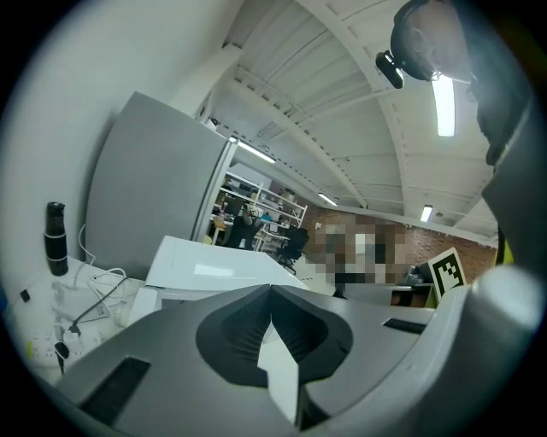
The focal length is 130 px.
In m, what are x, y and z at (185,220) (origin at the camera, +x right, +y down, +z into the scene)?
(-0.399, 0.010, 0.515)

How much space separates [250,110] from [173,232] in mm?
2601

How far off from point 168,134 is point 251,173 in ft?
13.443

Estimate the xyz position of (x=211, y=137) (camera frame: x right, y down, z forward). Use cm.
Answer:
(-28.3, -37.0, 50.0)

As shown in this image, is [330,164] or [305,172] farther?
[305,172]

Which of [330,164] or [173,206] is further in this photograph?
[330,164]

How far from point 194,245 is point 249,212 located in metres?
1.565

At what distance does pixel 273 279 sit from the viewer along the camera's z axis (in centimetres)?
38.4

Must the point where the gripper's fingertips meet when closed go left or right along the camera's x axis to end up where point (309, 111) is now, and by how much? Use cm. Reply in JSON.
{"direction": "right", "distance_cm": 56.8}

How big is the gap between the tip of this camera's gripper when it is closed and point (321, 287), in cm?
337.8

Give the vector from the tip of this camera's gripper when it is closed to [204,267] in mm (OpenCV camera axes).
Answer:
(-189, 77, 194)

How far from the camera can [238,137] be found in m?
3.090

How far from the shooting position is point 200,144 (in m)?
0.477

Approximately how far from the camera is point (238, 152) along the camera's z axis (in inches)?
135.40

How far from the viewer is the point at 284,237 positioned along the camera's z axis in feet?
12.039

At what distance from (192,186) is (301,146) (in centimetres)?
280.7

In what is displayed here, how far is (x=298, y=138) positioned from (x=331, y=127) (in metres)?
0.625

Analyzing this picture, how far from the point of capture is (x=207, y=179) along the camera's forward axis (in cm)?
54.2

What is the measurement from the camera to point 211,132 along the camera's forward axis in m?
0.493

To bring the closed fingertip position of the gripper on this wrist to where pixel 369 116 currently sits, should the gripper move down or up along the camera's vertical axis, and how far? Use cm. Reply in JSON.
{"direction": "up", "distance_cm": 145.8}

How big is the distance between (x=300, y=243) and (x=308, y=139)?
2471mm

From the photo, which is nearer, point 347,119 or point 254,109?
point 347,119

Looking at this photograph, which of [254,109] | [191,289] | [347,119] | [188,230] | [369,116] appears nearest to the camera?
[191,289]

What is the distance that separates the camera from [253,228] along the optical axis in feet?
6.777

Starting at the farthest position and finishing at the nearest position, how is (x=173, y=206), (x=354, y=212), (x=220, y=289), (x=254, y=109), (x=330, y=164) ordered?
(x=354, y=212) → (x=330, y=164) → (x=254, y=109) → (x=173, y=206) → (x=220, y=289)

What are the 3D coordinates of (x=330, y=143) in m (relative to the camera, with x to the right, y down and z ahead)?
(1.126, -1.480, 2.220)

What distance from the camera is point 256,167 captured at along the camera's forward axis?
3860 mm
